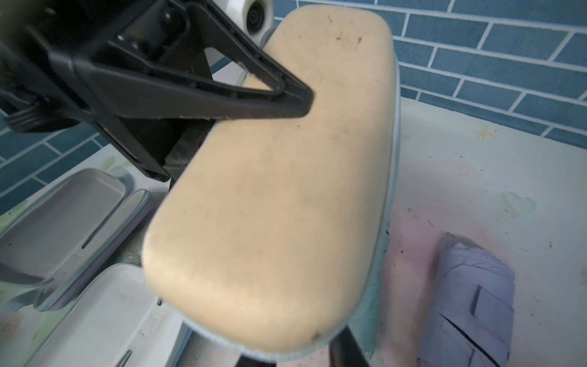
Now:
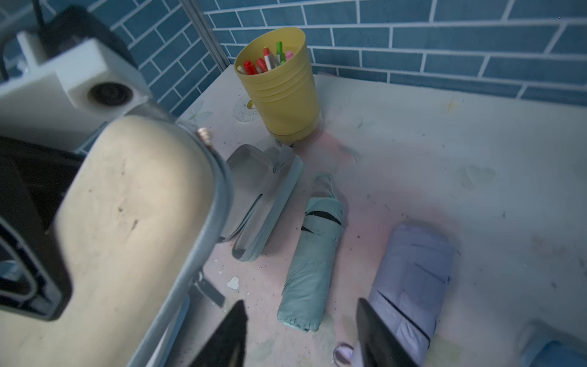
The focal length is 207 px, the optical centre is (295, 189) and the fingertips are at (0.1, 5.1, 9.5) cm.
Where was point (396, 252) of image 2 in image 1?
[457, 273]
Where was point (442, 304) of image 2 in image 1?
[512, 335]
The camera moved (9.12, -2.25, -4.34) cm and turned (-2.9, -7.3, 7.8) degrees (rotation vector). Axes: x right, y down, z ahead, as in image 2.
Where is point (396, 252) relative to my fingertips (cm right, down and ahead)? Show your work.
In image 1: (457, 273)
Lens distortion: small
Without the rotation = (457, 273) rotated by (2.9, 7.3, -7.8) degrees = (512, 244)
Shift in x = 512 - 396 = 116 px
Pixels from centre = 512 - 295 = 217 px
Depth = (focal length * move right - pixels from centre * move ahead) / shift = (207 * 9.12 - 217 * (-4.34)) / 116 = (1887.84 - (-941.78)) / 116 = 2829.62 / 116 = 24.4 cm
Right of the camera ≈ 11.8 cm
Down from the camera ≈ 6.9 cm
Offset = (right, down, depth) - fingertips = (11.8, 6.9, 24.4) - (0.1, 5.1, 9.5) = (11.7, 1.8, 14.9) cm
Would closing now pinch that exact spot? no
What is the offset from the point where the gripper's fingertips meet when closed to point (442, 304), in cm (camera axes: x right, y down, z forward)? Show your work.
In image 1: (512, 335)
Lens distortion: small
Without the rotation = (512, 335) rotated by (2.9, 7.3, -7.8) degrees = (588, 306)
Shift in x = 588 - 442 = 146 px
Pixels from centre = 588 - 295 = 293 px
Depth = (focal length * move right - pixels from centre * move ahead) / shift = (207 * 9.12 - 293 * (-4.34)) / 146 = (1887.84 - (-1271.62)) / 146 = 3159.46 / 146 = 21.6 cm
Right of the camera ≈ 15.3 cm
Down from the camera ≈ 11.2 cm
Offset = (right, down, depth) - fingertips = (15.3, 11.2, 21.6) - (0.1, 5.1, 9.5) = (15.2, 6.1, 12.1) cm
Would closing now pinch that exact spot? no
